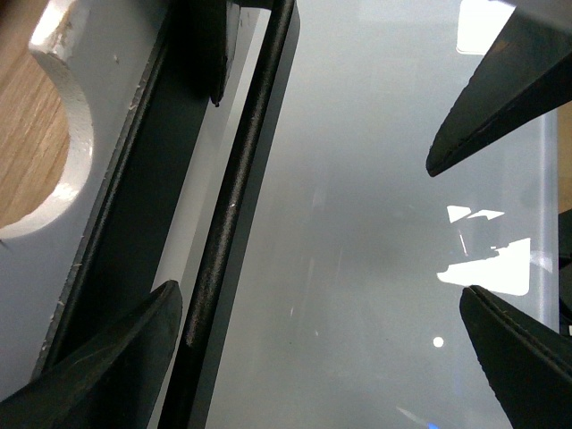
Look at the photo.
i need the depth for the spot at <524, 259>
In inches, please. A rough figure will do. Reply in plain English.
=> It's about 9 inches away.
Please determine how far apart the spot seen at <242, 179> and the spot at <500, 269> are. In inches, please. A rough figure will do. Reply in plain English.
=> Looks like 8 inches.
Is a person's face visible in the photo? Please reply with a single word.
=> No
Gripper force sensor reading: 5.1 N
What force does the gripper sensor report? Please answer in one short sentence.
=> The gripper sensor reports a force of 5.1 N.
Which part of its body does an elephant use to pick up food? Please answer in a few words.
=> Its trunk
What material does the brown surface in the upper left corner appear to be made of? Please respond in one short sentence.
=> The brown surface appears to be made of wood.
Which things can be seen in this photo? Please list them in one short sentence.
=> The photo shows a glossy pale grey panel, a long black bar, a grey part with a curved cutout, a brown wood-grain surface and dark gripper parts at the edges.
